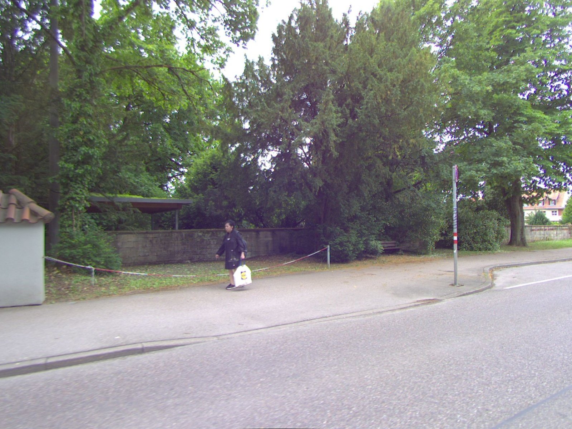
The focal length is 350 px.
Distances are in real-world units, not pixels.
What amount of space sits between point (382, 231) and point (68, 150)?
14.1 metres

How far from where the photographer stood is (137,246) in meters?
13.1

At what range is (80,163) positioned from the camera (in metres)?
9.88

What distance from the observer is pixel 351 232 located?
14.1m

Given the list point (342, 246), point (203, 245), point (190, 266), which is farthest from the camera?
point (203, 245)

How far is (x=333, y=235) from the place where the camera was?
46.1ft

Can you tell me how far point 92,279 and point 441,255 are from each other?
14.0 metres

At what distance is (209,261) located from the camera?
13361 mm

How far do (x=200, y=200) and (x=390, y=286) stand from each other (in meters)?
9.85

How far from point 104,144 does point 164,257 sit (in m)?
4.66

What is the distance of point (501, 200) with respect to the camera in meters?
25.3

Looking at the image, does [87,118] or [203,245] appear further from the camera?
[203,245]

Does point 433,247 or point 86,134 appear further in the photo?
point 433,247

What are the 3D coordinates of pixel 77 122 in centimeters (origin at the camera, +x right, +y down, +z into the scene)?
(-564, -240, 950)

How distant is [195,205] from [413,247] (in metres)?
11.4

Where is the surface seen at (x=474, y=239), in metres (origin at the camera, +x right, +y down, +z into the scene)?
(10.66, 1.35, 19.94)

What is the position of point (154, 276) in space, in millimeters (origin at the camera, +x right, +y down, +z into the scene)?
(-3532, 1591, 9411)

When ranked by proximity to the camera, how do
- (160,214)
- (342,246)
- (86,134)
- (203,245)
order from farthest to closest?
(160,214) → (203,245) → (342,246) → (86,134)

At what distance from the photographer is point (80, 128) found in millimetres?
9578

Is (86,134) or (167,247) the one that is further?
(167,247)

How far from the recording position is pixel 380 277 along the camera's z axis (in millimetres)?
9564

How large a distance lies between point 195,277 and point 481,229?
681 inches

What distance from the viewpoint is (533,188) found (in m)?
22.7
